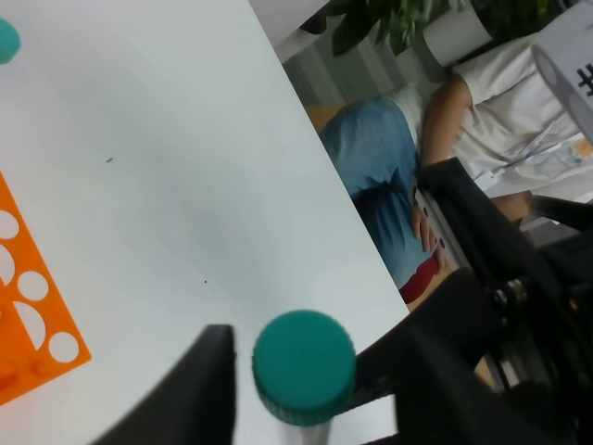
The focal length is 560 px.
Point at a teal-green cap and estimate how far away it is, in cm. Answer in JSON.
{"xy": [305, 366], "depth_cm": 10.9}
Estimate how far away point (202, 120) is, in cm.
51.9
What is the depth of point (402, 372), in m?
0.101
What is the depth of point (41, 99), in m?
0.396
